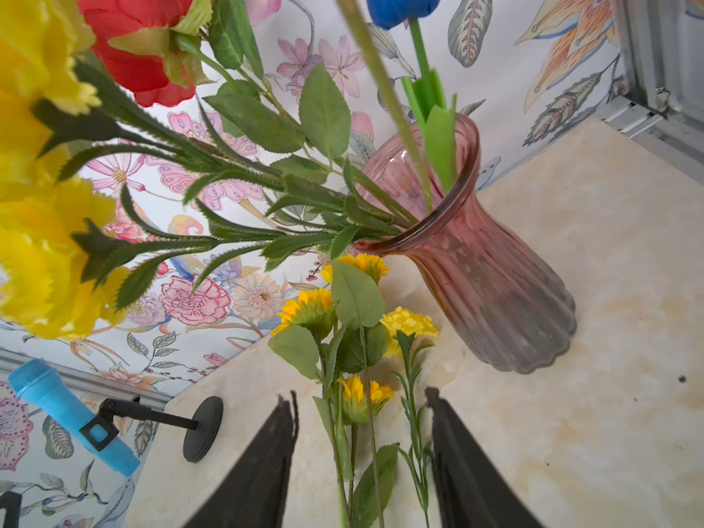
left-right and up-down from the gripper's centerline to the yellow pompom flower @ (x=55, y=305):
114 mm left, 23 mm up
gripper tip distance to the stem @ (x=366, y=376):
262 mm
finger-to-vase @ (x=504, y=298) gap:
159 mm
